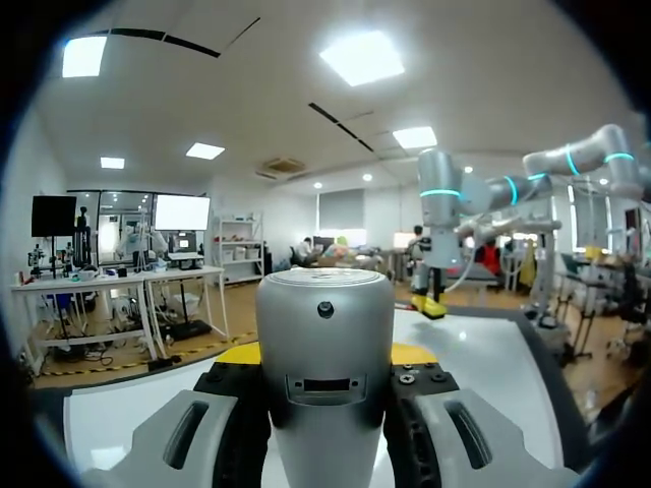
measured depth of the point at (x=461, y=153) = 119.9 inches
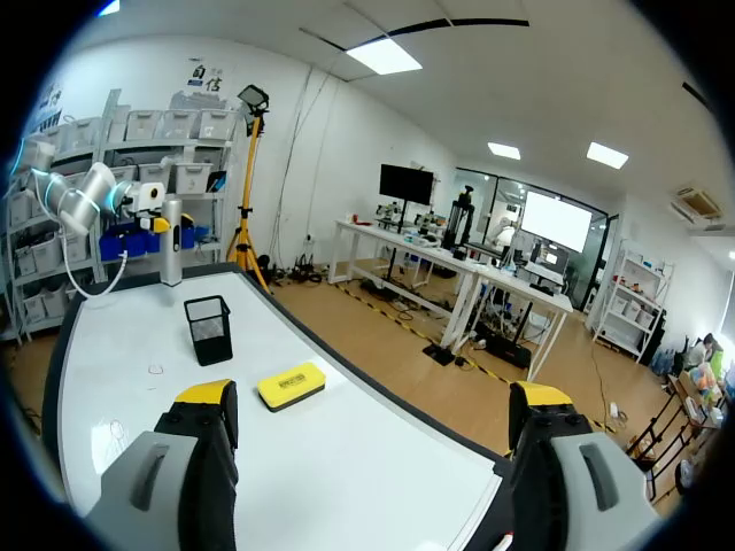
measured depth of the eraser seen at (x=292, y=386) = 12.9 inches
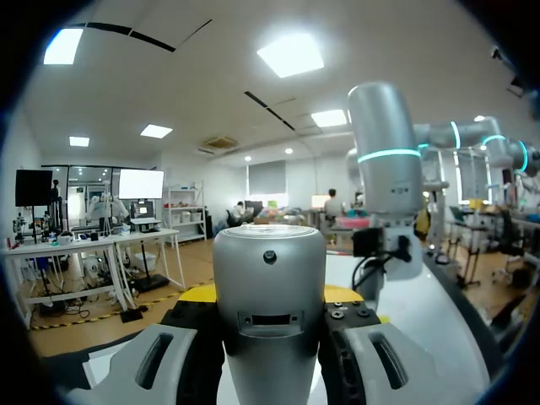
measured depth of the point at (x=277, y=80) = 76.9 inches
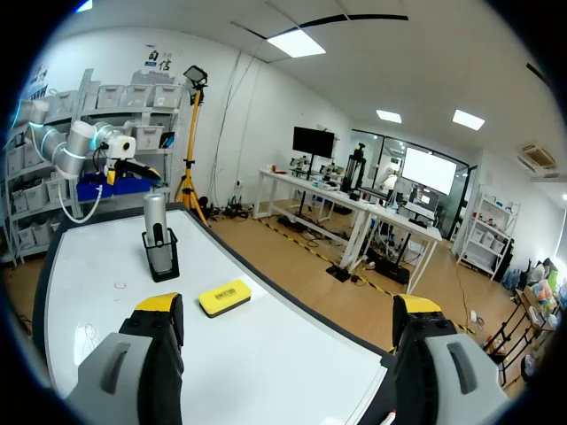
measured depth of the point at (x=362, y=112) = 165.2 inches
